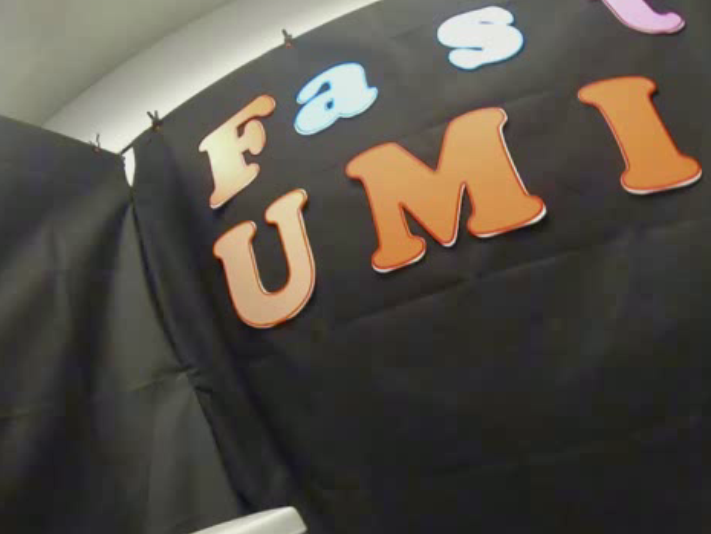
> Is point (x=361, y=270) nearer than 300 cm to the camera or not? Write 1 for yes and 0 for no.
1
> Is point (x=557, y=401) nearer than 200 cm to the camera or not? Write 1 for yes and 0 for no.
1
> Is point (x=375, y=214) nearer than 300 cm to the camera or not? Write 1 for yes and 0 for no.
1
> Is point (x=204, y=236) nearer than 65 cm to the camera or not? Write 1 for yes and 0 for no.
0
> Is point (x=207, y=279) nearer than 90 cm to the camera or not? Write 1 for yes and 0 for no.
0
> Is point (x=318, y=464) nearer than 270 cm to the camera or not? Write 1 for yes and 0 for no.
1
